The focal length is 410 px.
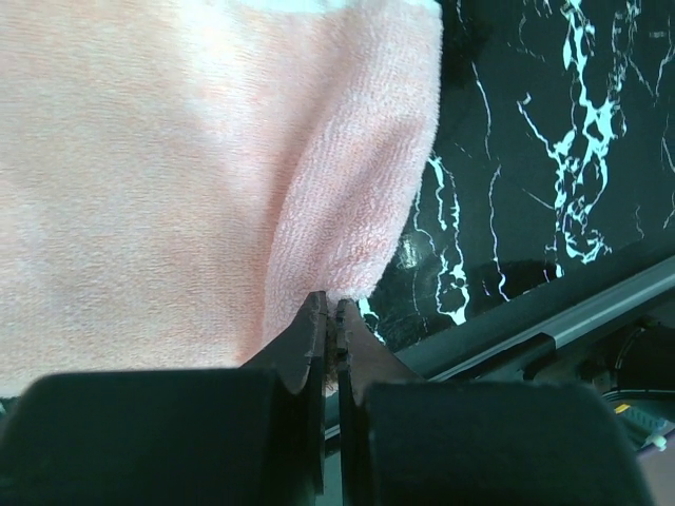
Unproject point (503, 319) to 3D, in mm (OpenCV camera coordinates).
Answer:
(112, 43, 279)

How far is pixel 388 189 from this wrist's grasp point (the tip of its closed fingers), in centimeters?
5.0

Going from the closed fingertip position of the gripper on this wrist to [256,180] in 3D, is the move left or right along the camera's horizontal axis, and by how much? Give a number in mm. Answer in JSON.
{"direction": "left", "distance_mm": 34}

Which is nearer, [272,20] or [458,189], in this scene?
[272,20]

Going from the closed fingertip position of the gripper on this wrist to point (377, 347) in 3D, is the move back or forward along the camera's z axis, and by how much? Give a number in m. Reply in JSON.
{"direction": "back", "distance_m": 0.053}

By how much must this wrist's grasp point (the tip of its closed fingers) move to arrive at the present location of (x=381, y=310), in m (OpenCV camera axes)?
(0.026, 0.012, 0.088)

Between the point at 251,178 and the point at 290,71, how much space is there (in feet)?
0.162

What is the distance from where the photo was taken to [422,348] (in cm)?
25.5

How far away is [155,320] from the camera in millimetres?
176

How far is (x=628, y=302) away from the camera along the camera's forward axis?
31.2 cm

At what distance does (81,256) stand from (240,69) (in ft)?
0.336

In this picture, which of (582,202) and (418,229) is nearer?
(418,229)

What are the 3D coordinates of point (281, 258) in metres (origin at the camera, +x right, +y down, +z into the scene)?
(-0.023, 0.001, 0.162)

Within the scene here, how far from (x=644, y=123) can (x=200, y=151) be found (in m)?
0.298

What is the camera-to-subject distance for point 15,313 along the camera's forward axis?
0.529 feet

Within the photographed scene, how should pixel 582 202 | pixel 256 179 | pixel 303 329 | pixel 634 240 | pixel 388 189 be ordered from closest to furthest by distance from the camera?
pixel 303 329 < pixel 388 189 < pixel 256 179 < pixel 582 202 < pixel 634 240

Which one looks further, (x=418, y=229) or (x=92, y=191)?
(x=418, y=229)

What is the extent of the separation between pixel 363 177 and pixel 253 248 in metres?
0.058

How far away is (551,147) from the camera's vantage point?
0.849ft

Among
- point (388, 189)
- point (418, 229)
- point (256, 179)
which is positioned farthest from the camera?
point (418, 229)

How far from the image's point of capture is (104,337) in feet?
0.568

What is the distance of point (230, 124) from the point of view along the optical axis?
17.5cm

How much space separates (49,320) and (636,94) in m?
0.366

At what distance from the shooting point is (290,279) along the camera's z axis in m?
0.158

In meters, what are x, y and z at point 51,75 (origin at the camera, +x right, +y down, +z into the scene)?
(-0.110, -0.070, 0.156)

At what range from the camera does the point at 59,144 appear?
0.528 ft

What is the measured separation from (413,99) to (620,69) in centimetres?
20.0
